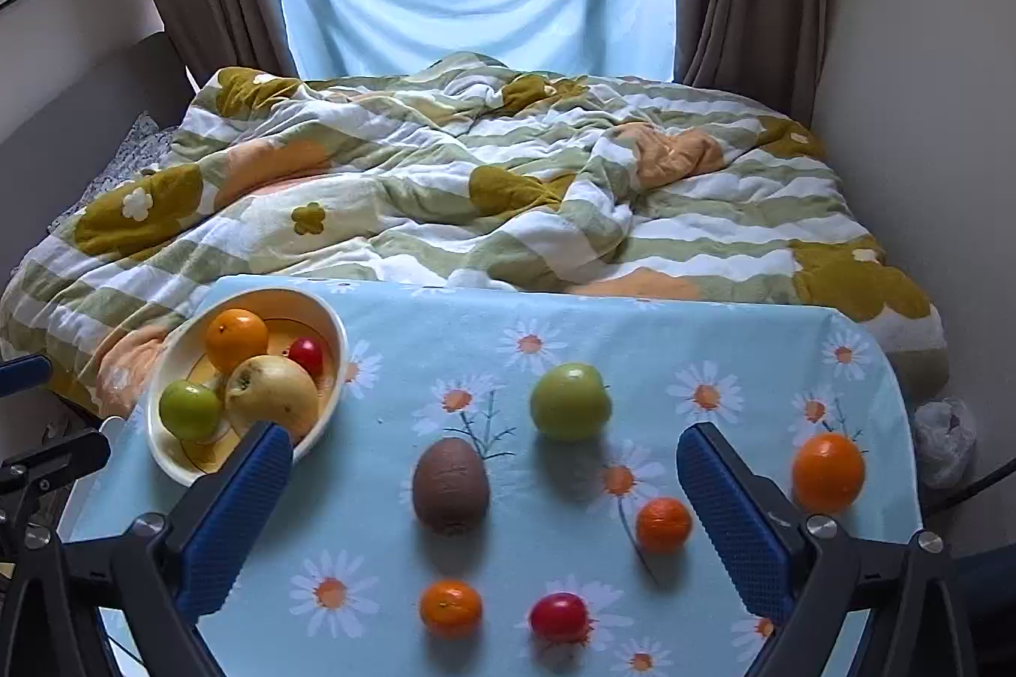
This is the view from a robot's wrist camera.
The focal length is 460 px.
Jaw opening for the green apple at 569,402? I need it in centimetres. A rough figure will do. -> 5
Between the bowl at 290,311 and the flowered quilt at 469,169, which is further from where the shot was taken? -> flowered quilt
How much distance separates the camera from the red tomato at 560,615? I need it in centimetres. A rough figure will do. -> 21
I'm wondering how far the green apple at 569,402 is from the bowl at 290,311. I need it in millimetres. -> 265
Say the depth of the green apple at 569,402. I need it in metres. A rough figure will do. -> 0.28
